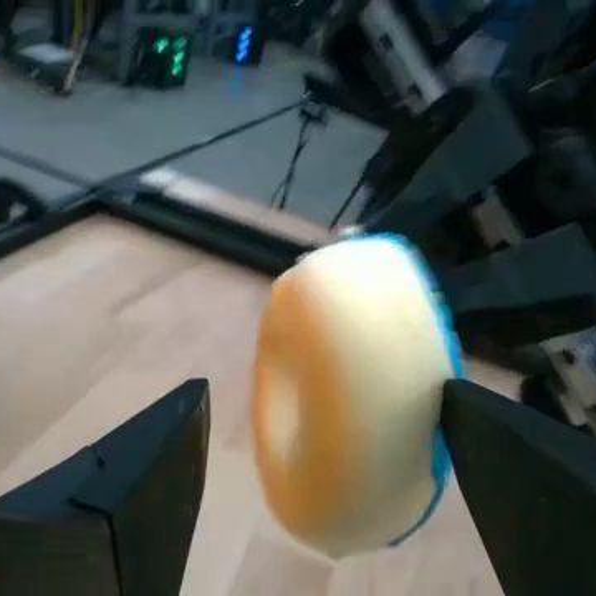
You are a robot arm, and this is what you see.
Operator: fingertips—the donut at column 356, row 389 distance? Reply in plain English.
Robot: The donut at column 356, row 389 lies roughly 0.8 cm from the fingertips.
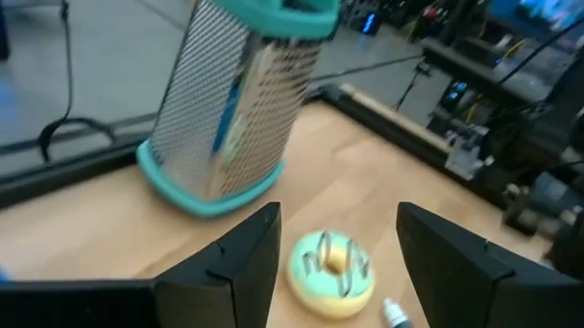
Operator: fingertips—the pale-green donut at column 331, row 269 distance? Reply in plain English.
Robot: The pale-green donut at column 331, row 269 lies roughly 19.5 cm from the fingertips.
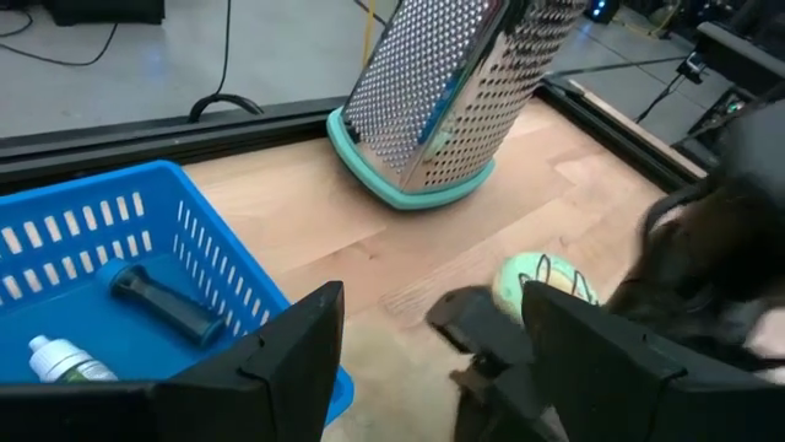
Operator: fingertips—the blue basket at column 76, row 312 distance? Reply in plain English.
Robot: The blue basket at column 76, row 312 lies roughly 18.8 cm from the fingertips.
